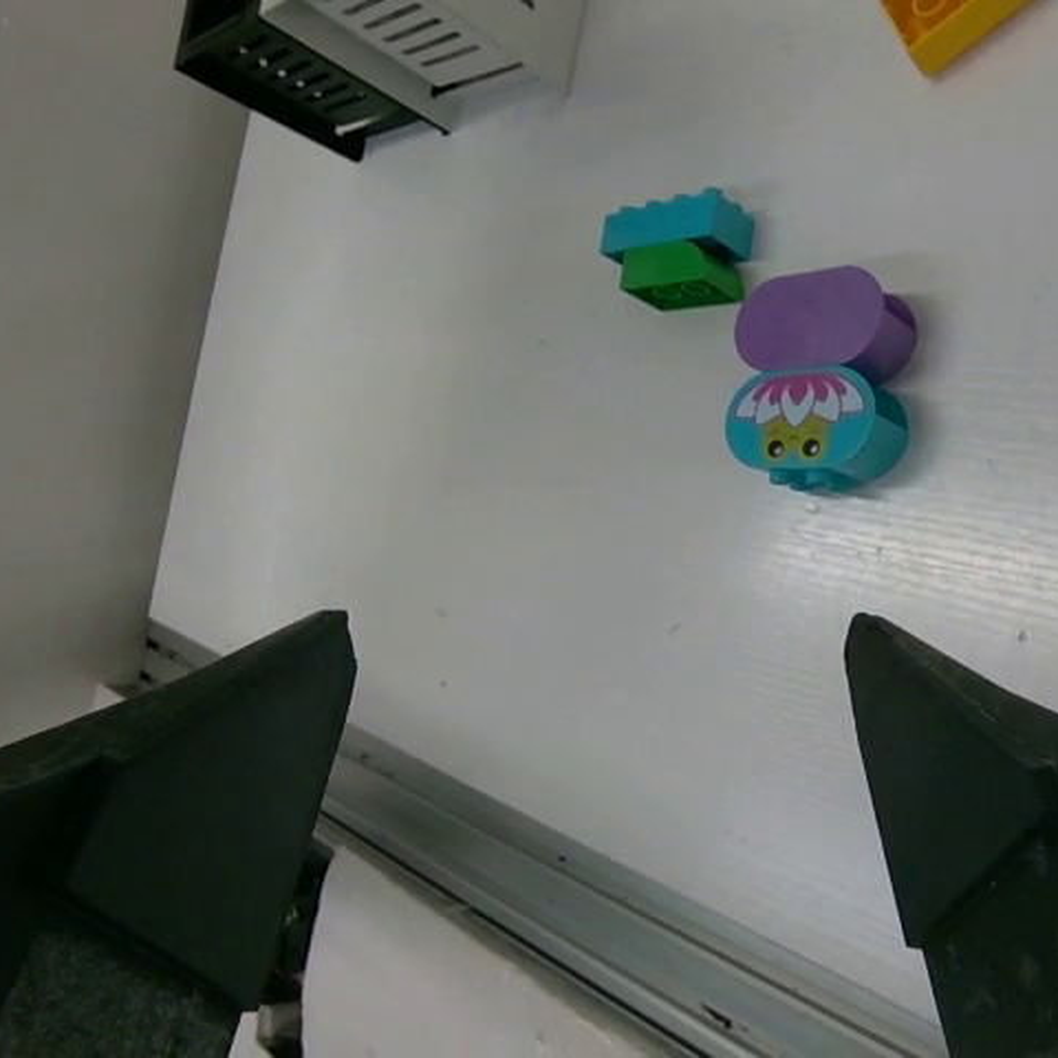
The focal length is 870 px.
Starting from the middle of the photo, should the arm slide left or right to avoid the purple lego at column 827, row 318?
=> left
Which half of the picture would contain the teal-on-green lego at column 706, row 219, left or right, after a flip that keeps the top and bottom edges where they are?
=> left
